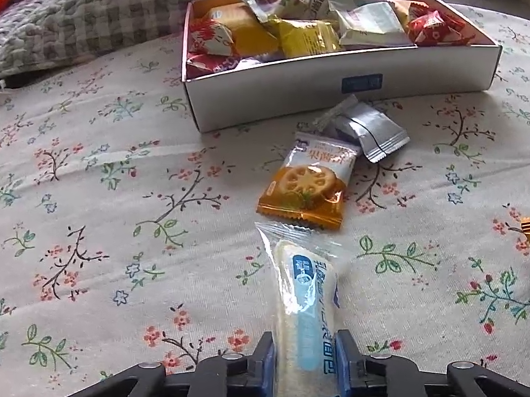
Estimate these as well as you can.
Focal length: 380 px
Quick check: width of the jam biscuit packet at pixel <307, 188>?

About 0.042m.

What's the z-distance of the floral cloth at pixel <101, 243> from the camera?

About 0.211m.

Please give distance of the jam biscuit packet at pixel <307, 188> from the white box at pixel <284, 87>.

About 0.087m.

